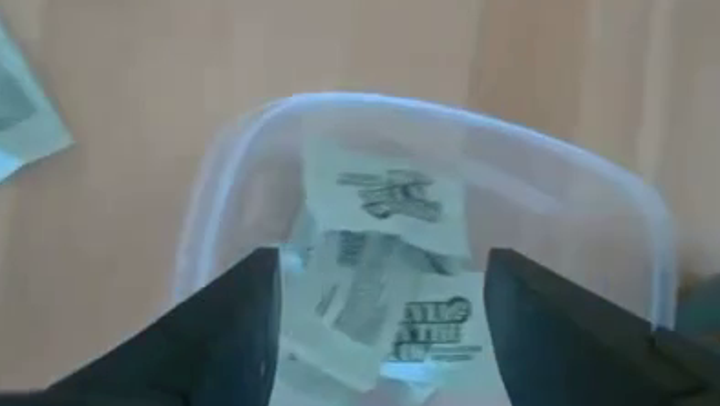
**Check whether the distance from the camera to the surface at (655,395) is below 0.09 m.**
Yes

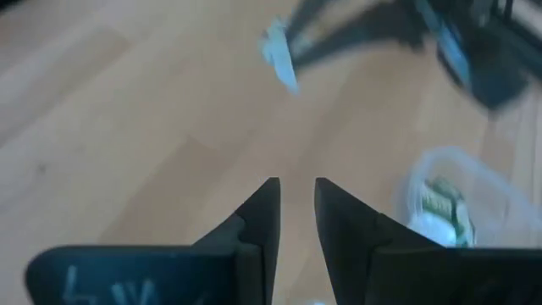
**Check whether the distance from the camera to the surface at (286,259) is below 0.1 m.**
No

